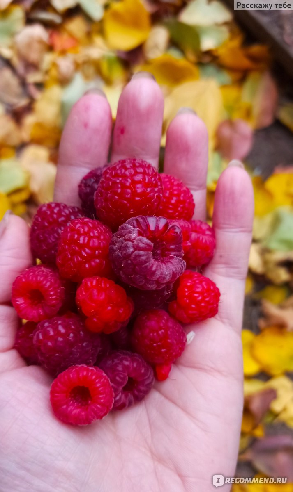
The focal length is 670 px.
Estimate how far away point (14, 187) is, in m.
0.495
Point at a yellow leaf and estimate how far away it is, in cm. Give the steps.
Pixel: (197, 102)
Opposite edges: (169, 93), (222, 112)
Apparent span = sqrt((222 - 169)^2 + (112 - 93)^2) = 56 px
True span: about 4.3 cm
Distance = focal length * true span / apparent span = 670 * 4.3 / 56 = 51.4 cm
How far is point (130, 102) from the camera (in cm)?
44.3
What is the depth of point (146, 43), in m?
0.533
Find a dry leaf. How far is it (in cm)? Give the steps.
Pixel: (32, 44)
Opposite edges: (31, 64), (33, 24)
Apparent span = sqrt((33 - 31)^2 + (64 - 24)^2) = 40 px
True span: about 3.1 cm
Distance = focal length * true span / apparent span = 670 * 3.1 / 40 = 51.9 cm
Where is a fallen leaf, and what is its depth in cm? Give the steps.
Pixel: (171, 69)
Opposite edges: (140, 66), (198, 73)
Apparent span = sqrt((198 - 140)^2 + (73 - 66)^2) = 58 px
True span: about 4.6 cm
Distance = focal length * true span / apparent span = 670 * 4.6 / 58 = 53.1 cm
